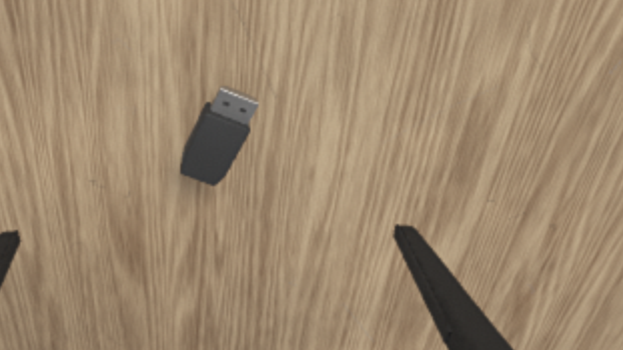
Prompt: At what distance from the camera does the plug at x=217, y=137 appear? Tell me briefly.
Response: 0.176m from the camera.

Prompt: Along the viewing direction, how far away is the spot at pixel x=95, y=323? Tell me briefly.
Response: Approximately 0.231m.

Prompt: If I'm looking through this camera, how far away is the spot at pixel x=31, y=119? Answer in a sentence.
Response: I'd estimate 0.170m.

